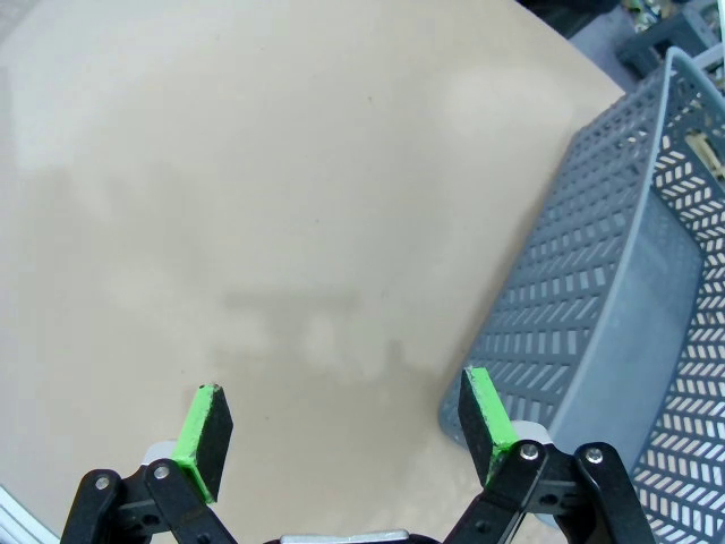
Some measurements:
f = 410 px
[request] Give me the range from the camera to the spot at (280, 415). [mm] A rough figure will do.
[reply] 237mm
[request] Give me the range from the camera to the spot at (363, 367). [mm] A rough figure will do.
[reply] 250mm
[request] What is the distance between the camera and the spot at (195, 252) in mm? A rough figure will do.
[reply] 238mm
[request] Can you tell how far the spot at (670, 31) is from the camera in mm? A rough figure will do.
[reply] 1200mm
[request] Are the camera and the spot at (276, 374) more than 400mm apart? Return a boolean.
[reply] false
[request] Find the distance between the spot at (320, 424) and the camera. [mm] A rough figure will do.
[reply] 241mm
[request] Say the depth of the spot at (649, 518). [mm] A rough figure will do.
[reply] 229mm
